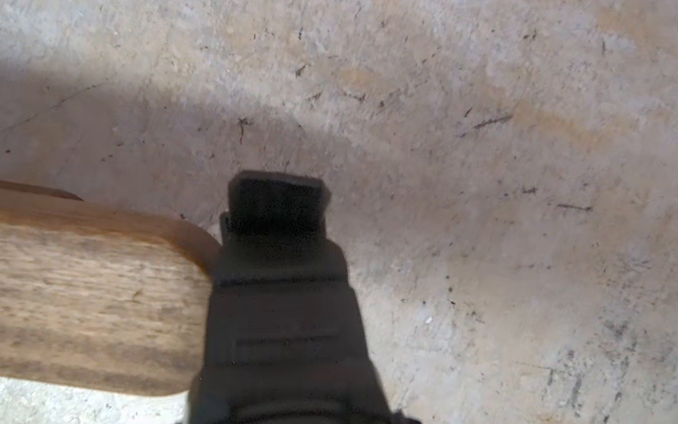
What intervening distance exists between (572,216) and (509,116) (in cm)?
5.3

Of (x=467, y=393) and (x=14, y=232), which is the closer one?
(x=14, y=232)

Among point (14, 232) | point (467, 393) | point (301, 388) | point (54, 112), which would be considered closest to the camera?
point (301, 388)

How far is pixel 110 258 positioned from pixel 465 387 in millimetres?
174

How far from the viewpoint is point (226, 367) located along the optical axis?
3.10 inches

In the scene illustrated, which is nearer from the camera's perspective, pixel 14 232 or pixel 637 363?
pixel 14 232

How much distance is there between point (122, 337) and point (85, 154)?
11.0cm

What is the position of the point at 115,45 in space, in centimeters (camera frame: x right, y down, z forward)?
(-10.1, -7.0, 19.8)

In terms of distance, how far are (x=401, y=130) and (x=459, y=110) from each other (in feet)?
0.092

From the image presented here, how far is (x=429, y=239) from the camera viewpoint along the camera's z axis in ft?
0.718

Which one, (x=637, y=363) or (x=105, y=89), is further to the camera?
(x=637, y=363)

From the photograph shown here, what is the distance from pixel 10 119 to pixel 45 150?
0.020 metres

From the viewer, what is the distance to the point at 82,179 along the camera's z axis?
196mm

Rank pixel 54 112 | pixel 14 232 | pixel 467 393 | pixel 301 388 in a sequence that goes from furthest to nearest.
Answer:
pixel 467 393
pixel 54 112
pixel 14 232
pixel 301 388

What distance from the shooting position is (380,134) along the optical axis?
0.216 m

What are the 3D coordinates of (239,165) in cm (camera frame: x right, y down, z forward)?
(-4.7, -2.0, 20.6)

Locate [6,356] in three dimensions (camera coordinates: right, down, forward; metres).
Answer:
(-0.094, 0.038, 0.116)

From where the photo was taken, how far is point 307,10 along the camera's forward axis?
21.1 centimetres

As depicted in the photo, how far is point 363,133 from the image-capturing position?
0.704ft

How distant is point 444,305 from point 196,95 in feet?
0.481

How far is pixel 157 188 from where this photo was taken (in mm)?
200

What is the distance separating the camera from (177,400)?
201 mm

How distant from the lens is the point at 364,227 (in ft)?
0.703
